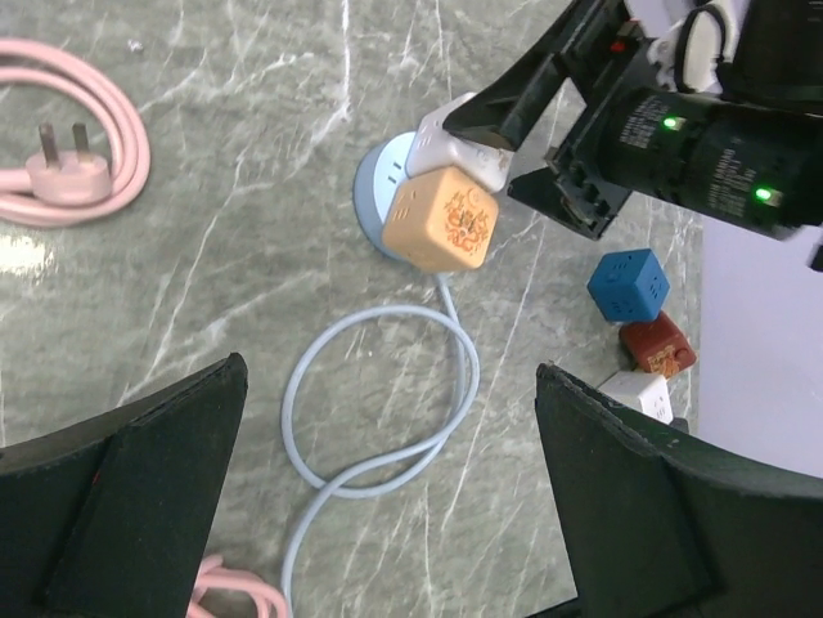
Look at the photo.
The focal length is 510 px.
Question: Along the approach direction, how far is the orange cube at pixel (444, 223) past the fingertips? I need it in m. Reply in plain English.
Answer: Something like 0.177 m.

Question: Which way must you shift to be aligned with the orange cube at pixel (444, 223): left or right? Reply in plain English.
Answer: Right.

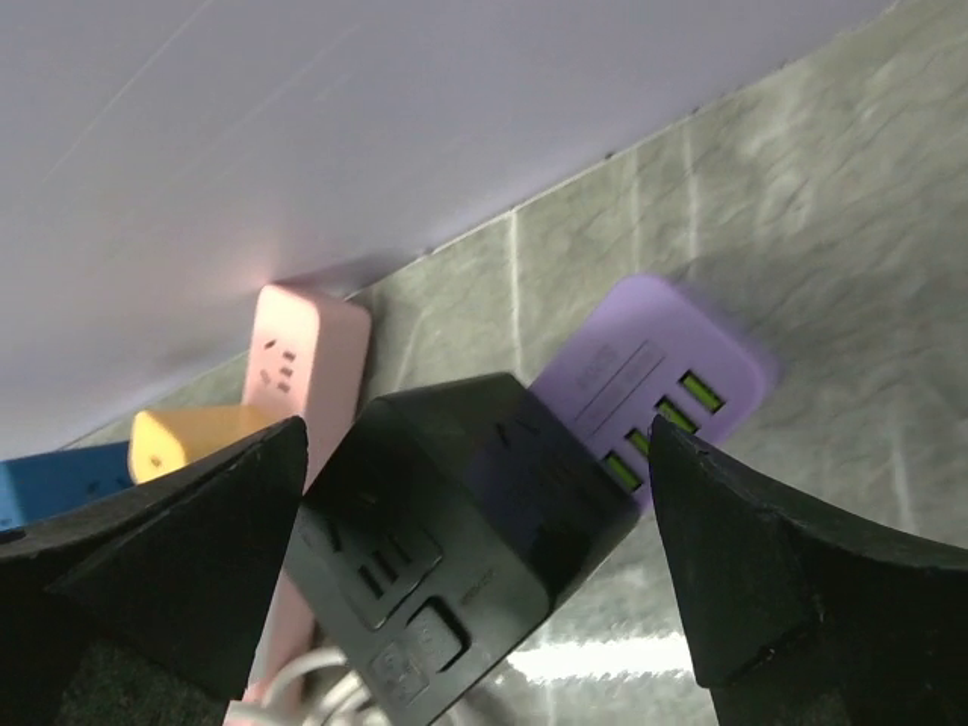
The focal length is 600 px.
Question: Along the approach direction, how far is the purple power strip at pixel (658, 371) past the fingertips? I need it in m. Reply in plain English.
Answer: Something like 0.018 m.

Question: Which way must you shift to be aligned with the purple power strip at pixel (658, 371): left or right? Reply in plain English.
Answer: Right.

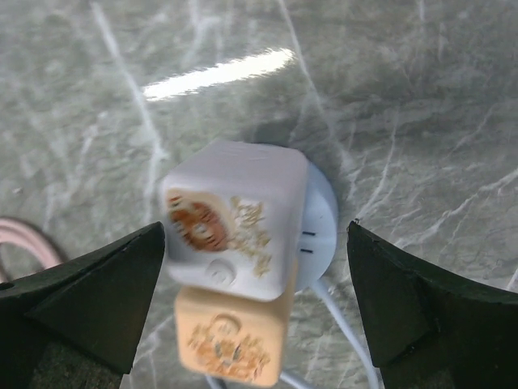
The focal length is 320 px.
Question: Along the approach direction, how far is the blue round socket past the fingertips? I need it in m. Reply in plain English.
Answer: Something like 0.027 m.

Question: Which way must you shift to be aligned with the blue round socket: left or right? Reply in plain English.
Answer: Right.

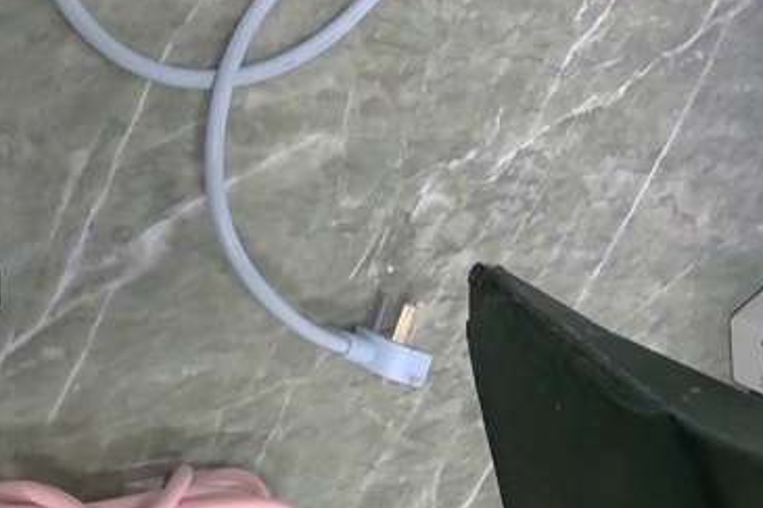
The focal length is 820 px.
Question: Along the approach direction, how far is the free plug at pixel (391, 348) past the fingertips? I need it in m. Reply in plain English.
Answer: Something like 0.087 m.

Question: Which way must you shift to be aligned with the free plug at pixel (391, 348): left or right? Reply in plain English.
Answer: Right.

